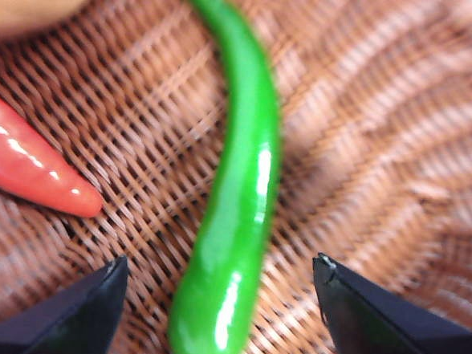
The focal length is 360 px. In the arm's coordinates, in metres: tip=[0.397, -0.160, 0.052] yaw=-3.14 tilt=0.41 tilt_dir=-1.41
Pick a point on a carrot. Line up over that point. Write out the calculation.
Carrot: at (14, 152)
Where the gripper would land: (222, 264)
Error right in the image: about -0.083 m
Error up in the image: about 0.044 m
Image right, in the arm's axes = (cos(yaw), sin(yaw)) = (cos(-3.14), sin(-3.14)) = (-1.000, -0.002)
Image up, in the arm's axes = (-sin(yaw), cos(yaw)) = (0.002, -1.000)
Move = error right * image right + error up * image up = -0.083 * (-1.000, -0.002) + 0.044 * (0.002, -1.000) = (0.083, -0.044) m
Goal = tip + move = (0.397, -0.160) + (0.083, -0.044) = (0.480, -0.204) m
Distance to move = sqrt(0.083^2 + (-0.044)^2) = 0.094 m
Lined up already (within 0.02 m)? 0.094 >= 0.02, so no
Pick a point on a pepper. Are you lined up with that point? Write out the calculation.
Pepper: at (232, 209)
Where the gripper would land: (222, 264)
Error right in the image: about 0.003 m
Error up in the image: about 0.021 m
Image right, in the arm's axes = (cos(yaw), sin(yaw)) = (cos(-3.14), sin(-3.14)) = (-1.000, -0.002)
Image up, in the arm's axes = (-sin(yaw), cos(yaw)) = (0.002, -1.000)
Move = error right * image right + error up * image up = 0.003 * (-1.000, -0.002) + 0.021 * (0.002, -1.000) = (-0.003, -0.021) m
Goal = tip + move = (0.397, -0.160) + (-0.003, -0.021) = (0.394, -0.181) m
Distance to move = sqrt((-0.003)^2 + (-0.021)^2) = 0.021 m
Lined up (within 0.02 m)? 0.021 >= 0.02, so no
